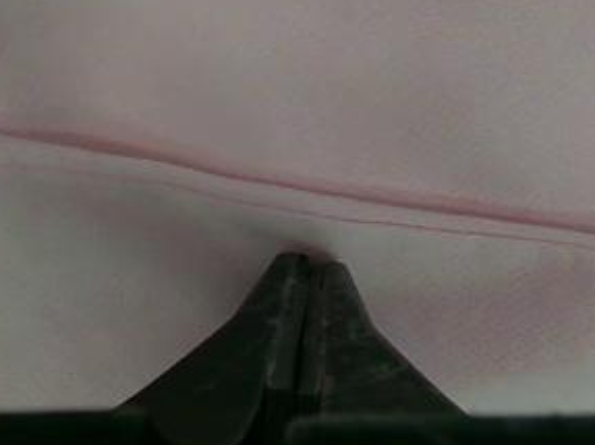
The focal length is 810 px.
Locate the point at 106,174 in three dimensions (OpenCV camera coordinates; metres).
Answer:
(-0.033, -0.008, 0.144)

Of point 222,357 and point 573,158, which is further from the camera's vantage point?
point 573,158

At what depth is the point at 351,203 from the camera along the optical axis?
148 mm

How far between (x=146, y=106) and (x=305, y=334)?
2.17 inches

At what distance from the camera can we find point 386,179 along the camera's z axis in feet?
0.48

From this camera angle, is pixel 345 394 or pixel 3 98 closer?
pixel 345 394

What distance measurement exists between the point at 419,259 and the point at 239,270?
3.4 cm

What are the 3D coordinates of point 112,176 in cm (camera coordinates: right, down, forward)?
(-3.2, -0.8, 14.4)

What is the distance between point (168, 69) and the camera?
138 millimetres

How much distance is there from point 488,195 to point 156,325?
0.218 feet

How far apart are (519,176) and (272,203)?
0.05 meters

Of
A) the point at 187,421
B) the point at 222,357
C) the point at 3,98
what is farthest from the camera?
the point at 3,98

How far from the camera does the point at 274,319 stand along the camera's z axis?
0.11m

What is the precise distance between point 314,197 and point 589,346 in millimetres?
65

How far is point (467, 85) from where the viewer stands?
5.56 inches

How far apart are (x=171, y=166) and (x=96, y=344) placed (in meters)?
0.04

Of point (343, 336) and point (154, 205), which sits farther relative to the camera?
point (154, 205)

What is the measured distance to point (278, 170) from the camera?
0.14 m

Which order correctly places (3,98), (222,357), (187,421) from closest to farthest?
(187,421) → (222,357) → (3,98)

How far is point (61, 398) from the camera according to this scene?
6.23 inches

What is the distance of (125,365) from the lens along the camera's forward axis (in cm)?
15.7

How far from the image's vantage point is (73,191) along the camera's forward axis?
0.14 meters

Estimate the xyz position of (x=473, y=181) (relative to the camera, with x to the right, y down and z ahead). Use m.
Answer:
(0.033, -0.008, 0.148)
